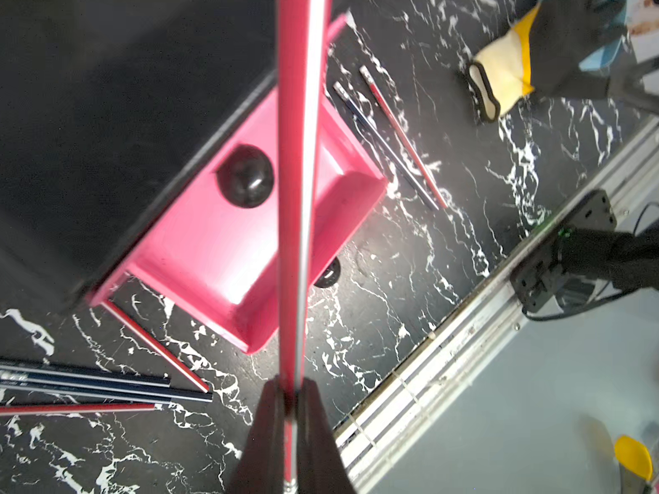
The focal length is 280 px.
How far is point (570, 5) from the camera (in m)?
0.335
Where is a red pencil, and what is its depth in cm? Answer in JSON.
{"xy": [364, 70], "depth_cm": 30.9}
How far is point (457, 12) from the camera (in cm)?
33.4
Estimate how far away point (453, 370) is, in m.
0.389
